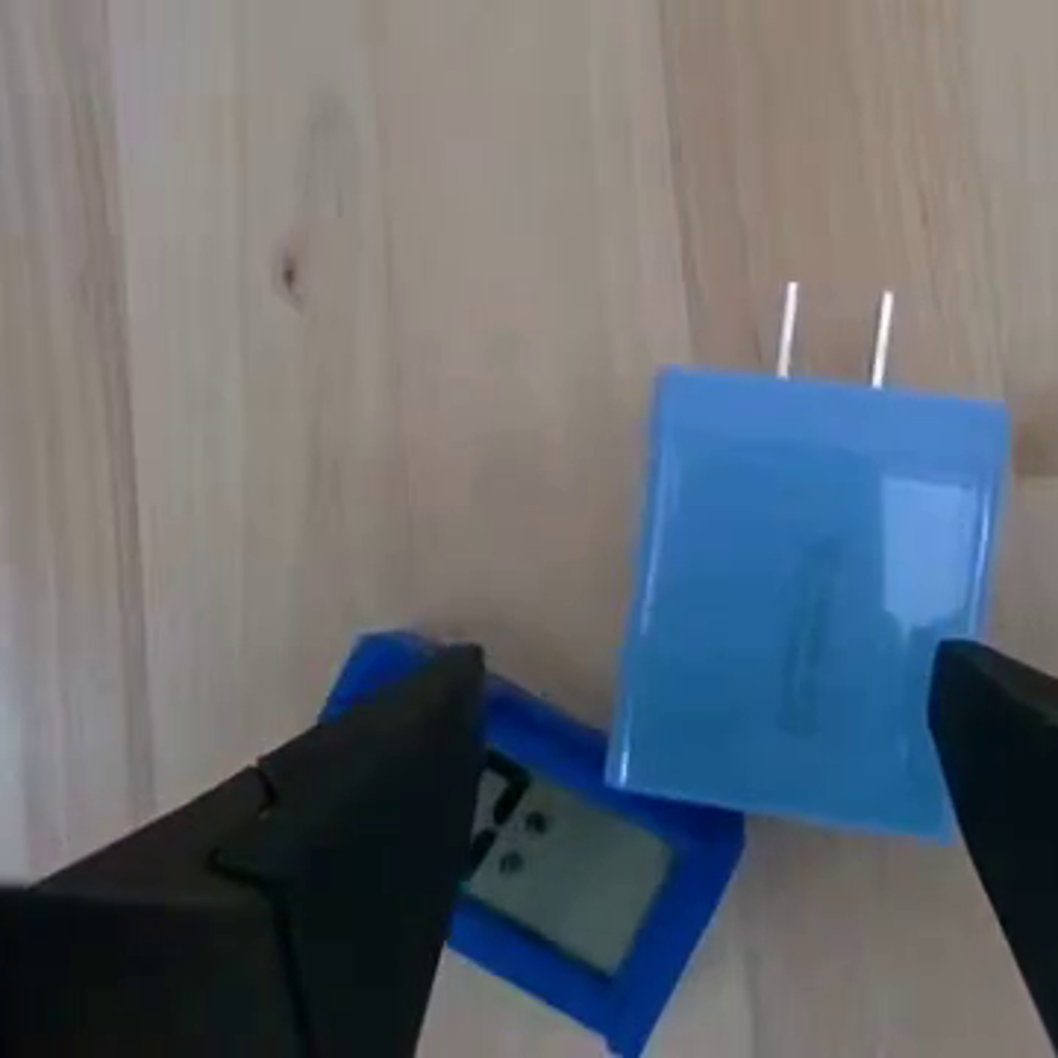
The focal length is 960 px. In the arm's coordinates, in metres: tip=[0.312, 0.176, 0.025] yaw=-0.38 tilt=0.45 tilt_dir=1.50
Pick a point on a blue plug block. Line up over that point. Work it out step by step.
Blue plug block: at (812, 598)
Going straight down, the gripper lands at: (729, 676)
Gap right in the image: about 0.010 m
Gap up in the image: about 0.009 m
Image right, in the arm's axes = (cos(yaw), sin(yaw)) = (cos(-0.38), sin(-0.38)) = (0.929, -0.371)
Image up, in the arm's axes = (-sin(yaw), cos(yaw)) = (0.371, 0.929)
Move = gap right * image right + gap up * image up = 0.010 * (0.929, -0.371) + 0.009 * (0.371, 0.929) = (0.013, 0.005) m
Goal = tip + move = (0.312, 0.176) + (0.013, 0.005) = (0.325, 0.181) m
Length of the move = sqrt(0.013^2 + 0.005^2) = 0.014 m
Lined up before moving (within 0.02 m)? 0.014 < 0.02, so yes
